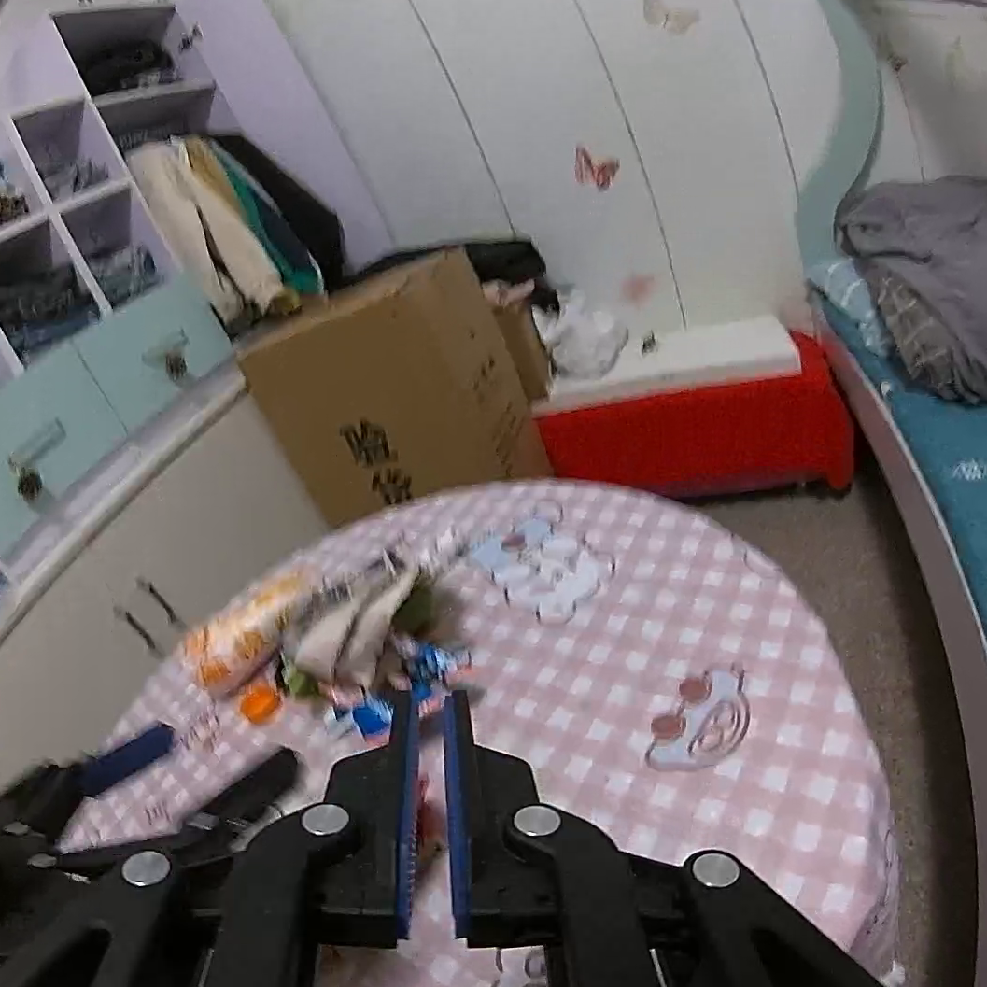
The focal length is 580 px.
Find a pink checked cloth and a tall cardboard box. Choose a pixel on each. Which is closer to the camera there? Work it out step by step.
Pink checked cloth: at (668, 685), depth ≈ 28.6 cm
Tall cardboard box: at (392, 394), depth ≈ 106.0 cm
Comparison: 28.6 < 106.0
Answer: pink checked cloth
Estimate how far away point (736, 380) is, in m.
1.157
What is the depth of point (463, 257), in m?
1.111
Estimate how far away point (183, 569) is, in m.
1.026
